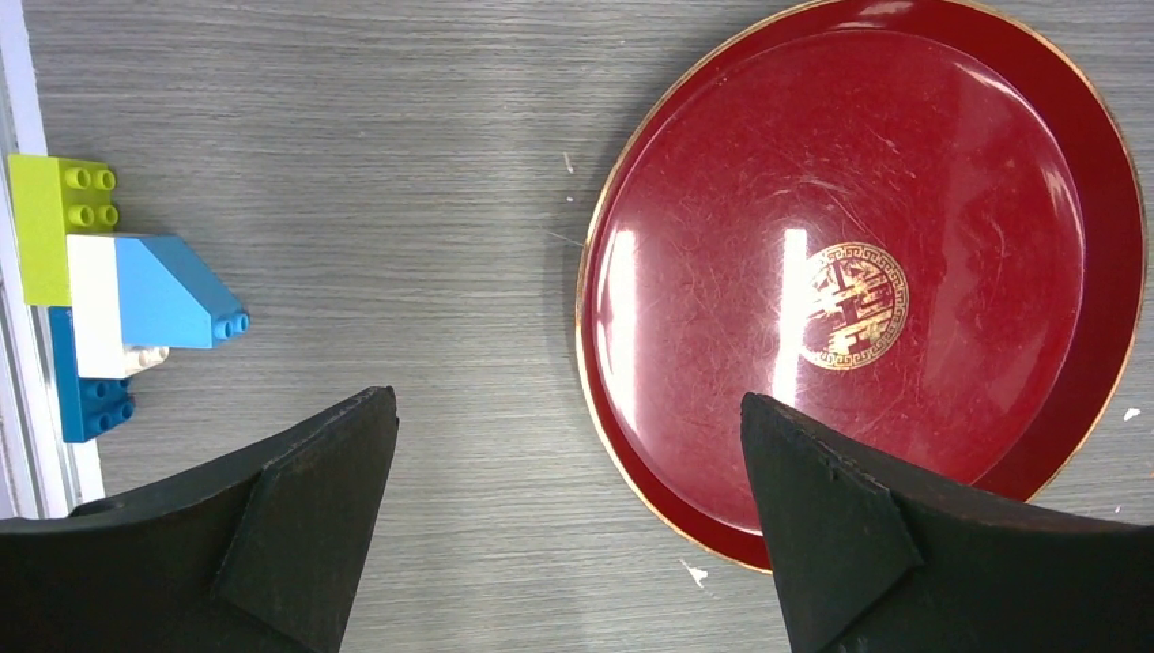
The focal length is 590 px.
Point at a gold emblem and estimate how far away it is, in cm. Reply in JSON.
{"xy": [859, 299], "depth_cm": 32.0}
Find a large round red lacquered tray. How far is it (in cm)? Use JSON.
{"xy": [867, 244], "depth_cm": 31.4}
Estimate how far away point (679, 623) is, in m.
0.352
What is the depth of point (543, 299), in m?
0.306
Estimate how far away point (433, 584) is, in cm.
33.2
